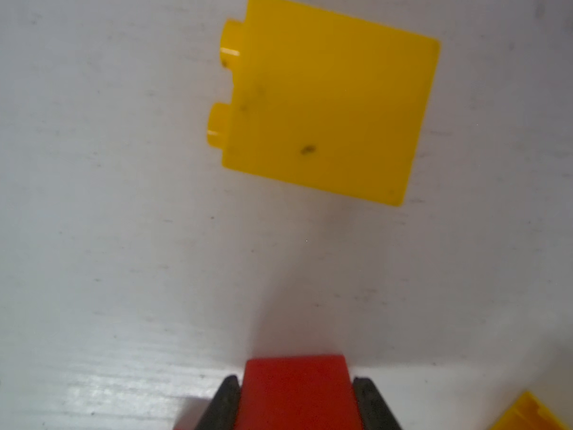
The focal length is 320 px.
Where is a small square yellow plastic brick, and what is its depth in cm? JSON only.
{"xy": [318, 123], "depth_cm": 6.4}
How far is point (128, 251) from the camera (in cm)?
9.7
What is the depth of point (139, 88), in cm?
9.0
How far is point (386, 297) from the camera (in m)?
0.103
